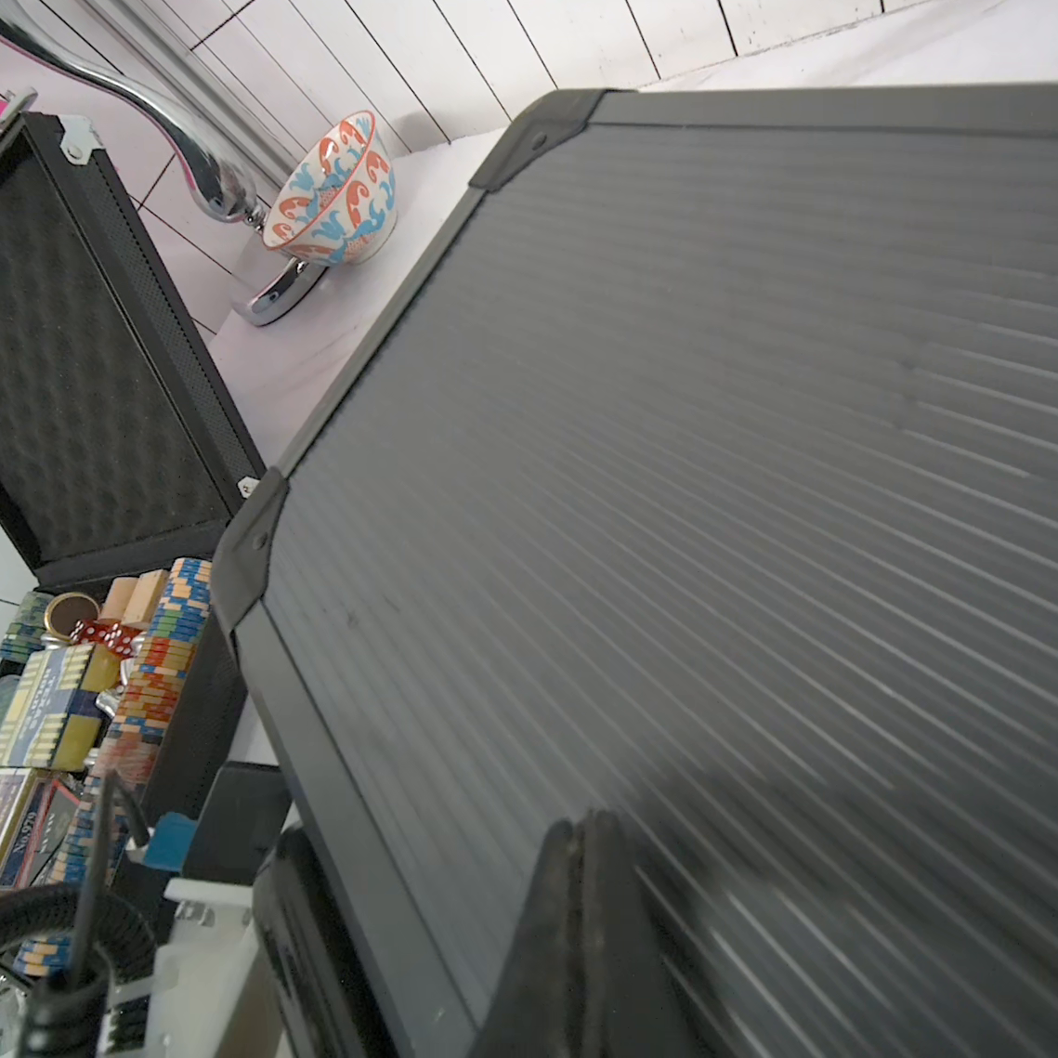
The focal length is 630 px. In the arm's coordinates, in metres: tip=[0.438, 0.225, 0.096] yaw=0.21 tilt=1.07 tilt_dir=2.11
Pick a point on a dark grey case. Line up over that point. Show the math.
Dark grey case: pixel (881, 494)
Where the gripper would land: (611, 863)
Error right in the picture ≈ 0.050 m
Error up in the picture ≈ 0.049 m
Picture right, in the arm's axes = (cos(yaw), sin(yaw)) = (cos(0.21), sin(0.21)) = (0.978, 0.208)
Picture up, in the arm's axes = (-sin(yaw), cos(yaw)) = (-0.208, 0.978)
Move = error right × picture right + error up × picture up = 0.050 × (0.978, 0.208) + 0.049 × (-0.208, 0.978) = (0.039, 0.058) m
New position = tip + move = (0.438, 0.225) + (0.039, 0.058) = (0.477, 0.283) m
Length of the move = √(0.039² + 0.058²) = 0.070 m
Lined up to begin with (within 0.02 m)? 0.070 ≥ 0.02, so no
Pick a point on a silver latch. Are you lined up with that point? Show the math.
Silver latch: pixel (76, 126)
Where the gripper would land: (611, 863)
Error right in the picture ≈ -0.272 m
Error up in the picture ≈ 0.313 m
Picture right, in the arm's axes = (cos(yaw), sin(yaw)) = (cos(0.21), sin(0.21)) = (0.978, 0.208)
Picture up, in the arm's axes = (-sin(yaw), cos(yaw)) = (-0.208, 0.978)
Move = error right × picture right + error up × picture up = -0.272 × (0.978, 0.208) + 0.313 × (-0.208, 0.978) = (-0.331, 0.250) m
New position = tip + move = (0.438, 0.225) + (-0.331, 0.250) = (0.107, 0.475) m
Length of the move = √((-0.331)² + 0.250²) = 0.415 m
Lined up (within 0.02 m)? 0.415 ≥ 0.02, so no
